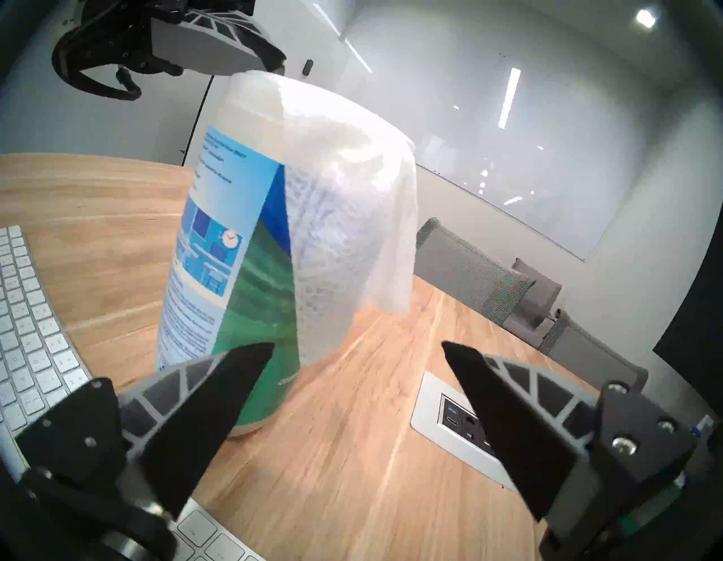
(1) what depth is the spot at pixel (482, 124) at
Spell it out.
Solution: two hundred twenty centimetres
(2) what depth is the spot at pixel (437, 87) at
Spell it out.
Solution: two hundred twenty-eight centimetres
(3) what depth is the spot at pixel (266, 219) at
Spell it out.
Solution: twelve centimetres
(4) what depth is the spot at pixel (564, 40) at
Spell it out.
Solution: one hundred seventy-eight centimetres
